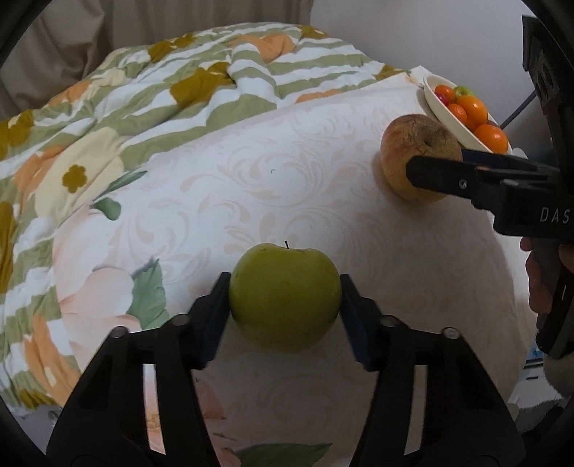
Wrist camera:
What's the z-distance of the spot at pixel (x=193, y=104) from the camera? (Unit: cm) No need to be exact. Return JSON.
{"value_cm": 43}
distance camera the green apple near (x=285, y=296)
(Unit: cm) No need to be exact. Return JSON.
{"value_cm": 9}
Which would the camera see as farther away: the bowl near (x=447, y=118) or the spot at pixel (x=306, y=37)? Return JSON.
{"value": "spot at pixel (x=306, y=37)"}
